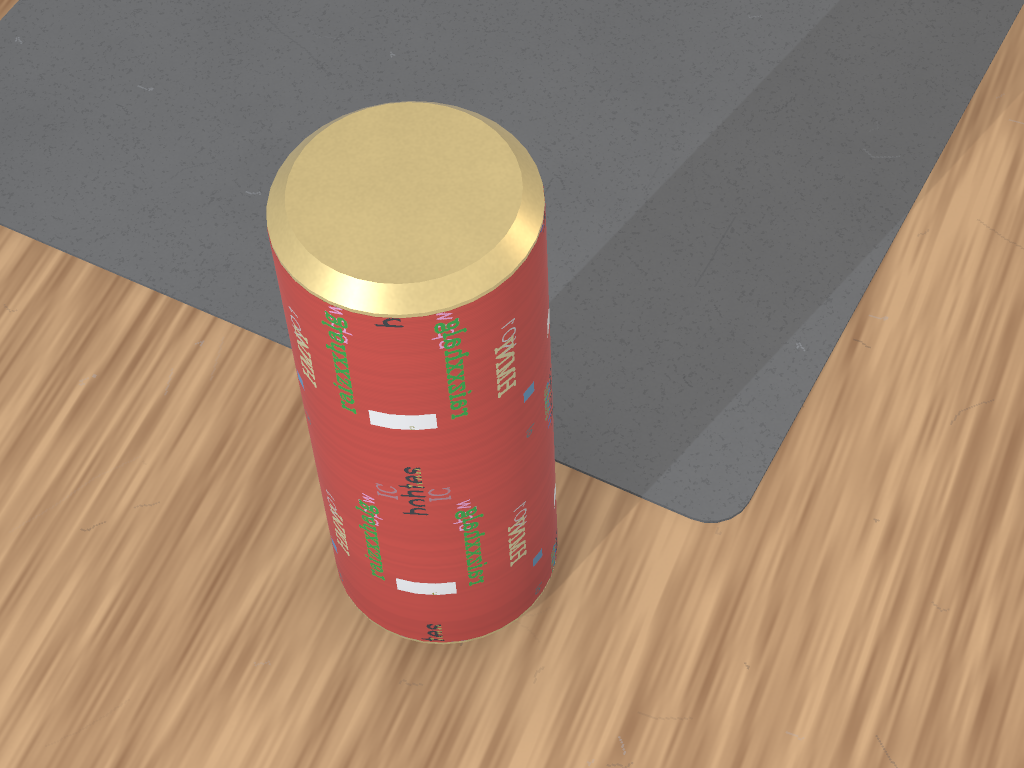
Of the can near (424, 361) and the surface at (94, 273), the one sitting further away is the surface at (94, 273).
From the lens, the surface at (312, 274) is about 387 mm away.
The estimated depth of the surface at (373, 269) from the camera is 384 mm.
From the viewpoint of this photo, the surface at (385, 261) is 385 mm away.
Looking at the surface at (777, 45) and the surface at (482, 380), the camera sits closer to the surface at (482, 380).
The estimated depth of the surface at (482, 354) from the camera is 400 mm.
